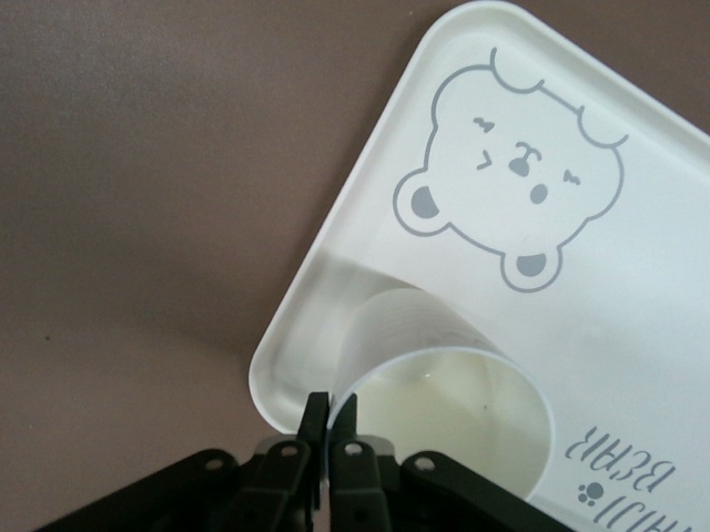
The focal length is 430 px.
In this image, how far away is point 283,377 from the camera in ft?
0.687

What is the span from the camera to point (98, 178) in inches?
7.64

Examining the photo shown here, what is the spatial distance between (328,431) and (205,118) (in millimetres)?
145

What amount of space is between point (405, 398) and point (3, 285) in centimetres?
19.8

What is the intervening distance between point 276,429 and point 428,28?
7.88 inches

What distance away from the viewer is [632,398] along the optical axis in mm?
234

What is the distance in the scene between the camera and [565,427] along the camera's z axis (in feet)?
0.772

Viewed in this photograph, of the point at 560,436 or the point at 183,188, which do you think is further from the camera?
the point at 560,436

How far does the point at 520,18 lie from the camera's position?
18.1cm

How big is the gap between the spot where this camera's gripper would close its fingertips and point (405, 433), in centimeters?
4.3

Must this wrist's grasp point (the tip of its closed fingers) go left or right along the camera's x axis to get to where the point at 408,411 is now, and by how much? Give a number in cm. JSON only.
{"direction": "right", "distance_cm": 3.4}

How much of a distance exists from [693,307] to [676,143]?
0.086 meters

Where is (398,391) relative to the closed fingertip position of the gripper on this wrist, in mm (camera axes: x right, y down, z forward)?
(30, -2, 50)

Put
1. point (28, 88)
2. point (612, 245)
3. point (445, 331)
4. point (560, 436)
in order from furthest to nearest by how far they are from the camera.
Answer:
point (560, 436) → point (612, 245) → point (28, 88) → point (445, 331)

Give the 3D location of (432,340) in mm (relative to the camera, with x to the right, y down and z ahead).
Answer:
(23, 22, 134)

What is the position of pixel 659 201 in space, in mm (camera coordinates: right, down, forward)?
(149, -34, 211)

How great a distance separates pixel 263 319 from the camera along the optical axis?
21.3 cm

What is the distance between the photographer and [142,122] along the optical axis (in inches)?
7.49

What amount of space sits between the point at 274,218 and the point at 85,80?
10.0cm

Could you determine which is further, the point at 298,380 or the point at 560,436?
the point at 560,436

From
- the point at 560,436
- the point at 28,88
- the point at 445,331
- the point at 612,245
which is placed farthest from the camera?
the point at 560,436

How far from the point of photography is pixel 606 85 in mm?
196

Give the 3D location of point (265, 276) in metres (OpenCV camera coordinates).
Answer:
(-0.045, 0.003, 0.209)

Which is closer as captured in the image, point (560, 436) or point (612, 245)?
point (612, 245)

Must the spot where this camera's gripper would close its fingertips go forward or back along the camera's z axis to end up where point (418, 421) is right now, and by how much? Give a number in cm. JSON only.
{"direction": "forward", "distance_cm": 3.1}

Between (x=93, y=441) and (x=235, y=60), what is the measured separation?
0.661ft

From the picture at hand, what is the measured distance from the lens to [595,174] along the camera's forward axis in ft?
0.674
